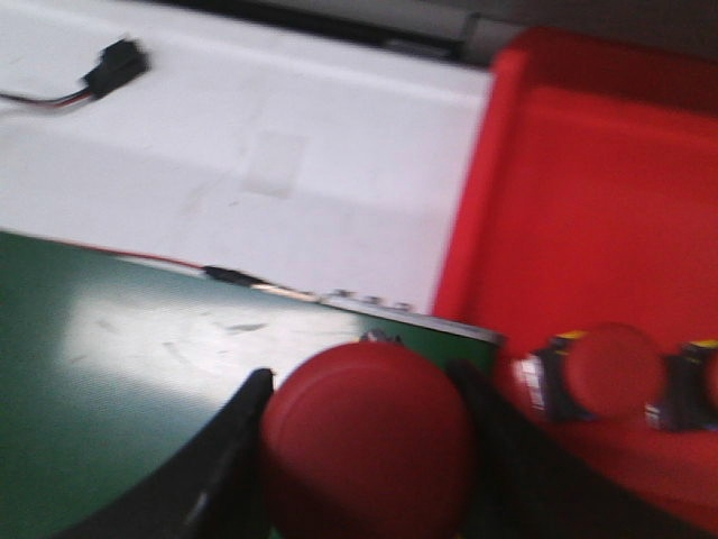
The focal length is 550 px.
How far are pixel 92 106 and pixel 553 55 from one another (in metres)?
0.284

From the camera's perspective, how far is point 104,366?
240mm

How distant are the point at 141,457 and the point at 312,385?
6.88 inches

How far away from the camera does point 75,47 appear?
0.367 metres

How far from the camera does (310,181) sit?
32.8 cm

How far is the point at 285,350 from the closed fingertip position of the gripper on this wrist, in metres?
0.124

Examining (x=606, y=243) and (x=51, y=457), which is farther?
(x=606, y=243)

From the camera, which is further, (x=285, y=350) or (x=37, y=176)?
(x=37, y=176)

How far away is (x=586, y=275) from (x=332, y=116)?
0.584 ft

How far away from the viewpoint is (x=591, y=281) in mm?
304

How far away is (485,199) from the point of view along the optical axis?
288mm

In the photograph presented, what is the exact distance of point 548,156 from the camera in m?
0.329

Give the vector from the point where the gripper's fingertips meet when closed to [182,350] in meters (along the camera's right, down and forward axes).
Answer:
(-0.079, 0.009, 0.122)

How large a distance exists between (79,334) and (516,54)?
10.53 inches

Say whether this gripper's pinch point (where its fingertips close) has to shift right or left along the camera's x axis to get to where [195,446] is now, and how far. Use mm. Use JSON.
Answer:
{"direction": "left", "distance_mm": 26}

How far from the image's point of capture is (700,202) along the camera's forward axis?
31.5cm

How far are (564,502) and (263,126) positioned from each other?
31.2 cm

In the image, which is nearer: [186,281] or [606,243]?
[186,281]

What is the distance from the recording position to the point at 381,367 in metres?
0.090

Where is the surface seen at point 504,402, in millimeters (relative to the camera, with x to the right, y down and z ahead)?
(24, 25, 94)

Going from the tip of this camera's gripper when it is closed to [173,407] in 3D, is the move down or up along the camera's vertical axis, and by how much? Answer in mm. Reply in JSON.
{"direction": "down", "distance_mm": 31}

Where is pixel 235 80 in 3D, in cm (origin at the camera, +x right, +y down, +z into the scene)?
(-8.2, -11.4, 35.6)

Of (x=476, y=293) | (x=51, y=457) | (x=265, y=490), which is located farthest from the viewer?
(x=476, y=293)

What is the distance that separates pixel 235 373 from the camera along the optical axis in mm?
236

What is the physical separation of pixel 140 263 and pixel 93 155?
0.126 m

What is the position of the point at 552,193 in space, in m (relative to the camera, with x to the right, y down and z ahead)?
(0.111, -0.037, 0.321)

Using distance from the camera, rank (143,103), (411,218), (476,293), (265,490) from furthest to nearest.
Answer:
(143,103) > (411,218) > (476,293) > (265,490)
